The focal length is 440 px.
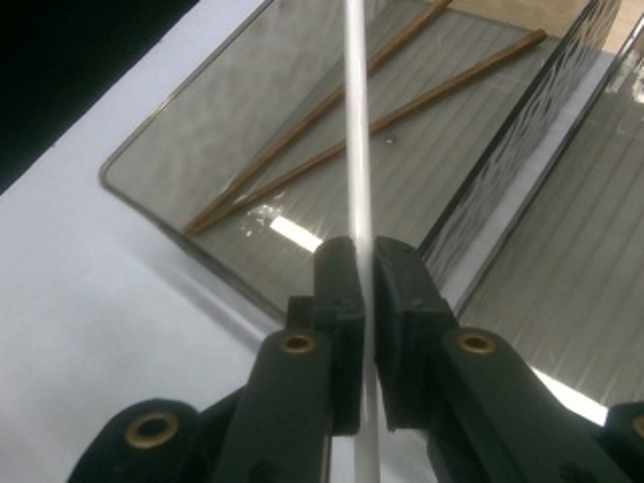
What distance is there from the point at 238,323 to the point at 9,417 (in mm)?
144

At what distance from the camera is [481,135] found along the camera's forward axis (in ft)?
0.846

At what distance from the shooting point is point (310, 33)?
28.1cm

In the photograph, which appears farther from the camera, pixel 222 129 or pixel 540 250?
pixel 222 129

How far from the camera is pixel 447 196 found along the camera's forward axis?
0.246m

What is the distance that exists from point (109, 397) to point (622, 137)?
0.316 metres

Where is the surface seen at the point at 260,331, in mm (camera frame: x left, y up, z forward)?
(33, -49, 238)

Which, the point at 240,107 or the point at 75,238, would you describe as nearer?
the point at 240,107

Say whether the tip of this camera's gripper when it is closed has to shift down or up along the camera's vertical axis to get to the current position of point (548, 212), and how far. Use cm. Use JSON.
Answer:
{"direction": "up", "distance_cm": 2.2}

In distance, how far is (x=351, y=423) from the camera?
2.92 inches

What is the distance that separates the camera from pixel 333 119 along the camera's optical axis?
28.9 cm

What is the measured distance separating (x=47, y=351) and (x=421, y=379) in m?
0.265

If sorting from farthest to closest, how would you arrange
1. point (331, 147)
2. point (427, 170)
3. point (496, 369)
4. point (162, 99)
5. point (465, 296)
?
point (162, 99)
point (331, 147)
point (427, 170)
point (465, 296)
point (496, 369)

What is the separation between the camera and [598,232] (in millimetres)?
218

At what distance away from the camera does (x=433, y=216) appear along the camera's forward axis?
0.242 m

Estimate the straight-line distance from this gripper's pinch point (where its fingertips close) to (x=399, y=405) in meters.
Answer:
0.043

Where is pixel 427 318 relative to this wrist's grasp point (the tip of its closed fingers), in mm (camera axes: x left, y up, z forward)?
(-8, -6, -40)

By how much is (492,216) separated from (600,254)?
0.178ft

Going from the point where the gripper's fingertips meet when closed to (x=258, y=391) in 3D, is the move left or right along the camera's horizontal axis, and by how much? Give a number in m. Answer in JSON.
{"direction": "left", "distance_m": 0.018}

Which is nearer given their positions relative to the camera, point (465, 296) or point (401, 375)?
point (401, 375)

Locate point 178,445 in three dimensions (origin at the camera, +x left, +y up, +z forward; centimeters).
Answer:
(1.7, -2.5, 5.3)

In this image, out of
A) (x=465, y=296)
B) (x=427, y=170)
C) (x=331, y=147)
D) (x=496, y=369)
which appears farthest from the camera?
(x=331, y=147)

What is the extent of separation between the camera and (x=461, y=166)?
0.828ft

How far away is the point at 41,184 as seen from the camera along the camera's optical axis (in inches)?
12.92

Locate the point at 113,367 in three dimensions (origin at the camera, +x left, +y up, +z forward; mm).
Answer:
(118, -72, 248)

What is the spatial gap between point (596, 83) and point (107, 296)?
322 mm

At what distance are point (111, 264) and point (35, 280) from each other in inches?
2.23
